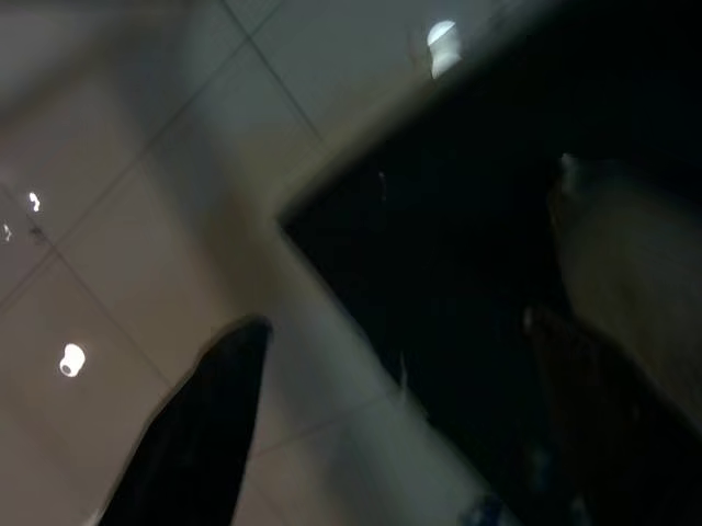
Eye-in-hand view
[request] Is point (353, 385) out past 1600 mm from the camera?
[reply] No
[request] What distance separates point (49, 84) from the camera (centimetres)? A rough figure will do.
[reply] 85 cm
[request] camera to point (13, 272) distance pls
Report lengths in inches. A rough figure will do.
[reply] 39 in
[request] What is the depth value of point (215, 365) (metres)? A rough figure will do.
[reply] 0.09 m
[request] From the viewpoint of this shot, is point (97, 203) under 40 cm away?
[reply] No
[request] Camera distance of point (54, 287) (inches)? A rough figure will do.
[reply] 38 in
